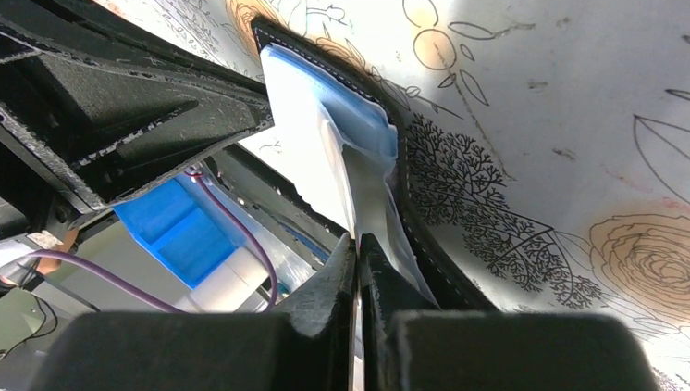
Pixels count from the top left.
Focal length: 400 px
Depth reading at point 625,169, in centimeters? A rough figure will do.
8 cm, roughly.
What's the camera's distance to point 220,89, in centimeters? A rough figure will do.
Estimated at 16 cm.
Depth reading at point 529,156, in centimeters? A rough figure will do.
It's roughly 10 cm from the lens.
